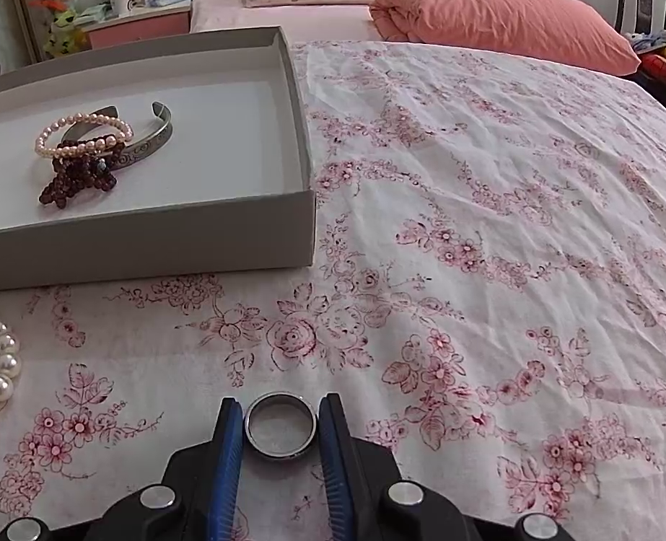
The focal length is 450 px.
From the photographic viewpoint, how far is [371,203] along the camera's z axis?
19.5 cm

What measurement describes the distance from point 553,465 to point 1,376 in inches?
7.32

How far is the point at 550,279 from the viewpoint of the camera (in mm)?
171

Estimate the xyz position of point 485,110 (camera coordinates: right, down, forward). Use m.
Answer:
(0.105, -0.108, 0.276)

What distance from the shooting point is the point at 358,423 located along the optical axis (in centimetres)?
12.6

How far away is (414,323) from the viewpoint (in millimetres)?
151

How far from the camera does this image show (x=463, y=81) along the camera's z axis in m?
0.310

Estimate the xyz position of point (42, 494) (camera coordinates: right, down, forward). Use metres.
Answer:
(-0.085, 0.066, 0.099)

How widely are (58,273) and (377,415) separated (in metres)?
0.127

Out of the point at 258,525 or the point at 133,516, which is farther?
the point at 258,525

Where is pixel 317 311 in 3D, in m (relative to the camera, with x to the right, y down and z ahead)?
(-0.005, 0.014, 0.154)

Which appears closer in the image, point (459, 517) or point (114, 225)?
point (459, 517)

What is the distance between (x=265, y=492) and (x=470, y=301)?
3.89 inches

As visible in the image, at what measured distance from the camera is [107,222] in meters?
0.132

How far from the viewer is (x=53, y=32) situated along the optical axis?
4.990 feet

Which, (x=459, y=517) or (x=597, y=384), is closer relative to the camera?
(x=459, y=517)

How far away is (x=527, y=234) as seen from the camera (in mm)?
189

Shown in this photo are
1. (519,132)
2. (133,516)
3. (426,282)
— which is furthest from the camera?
(519,132)

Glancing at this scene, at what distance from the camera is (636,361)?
0.144m

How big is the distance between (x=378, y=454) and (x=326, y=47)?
333mm

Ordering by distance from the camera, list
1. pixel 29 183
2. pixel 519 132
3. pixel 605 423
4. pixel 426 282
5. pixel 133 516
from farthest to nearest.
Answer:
1. pixel 519 132
2. pixel 29 183
3. pixel 426 282
4. pixel 605 423
5. pixel 133 516

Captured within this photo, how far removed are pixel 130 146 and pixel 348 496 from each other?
19.7 centimetres

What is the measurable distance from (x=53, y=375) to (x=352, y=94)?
0.235m
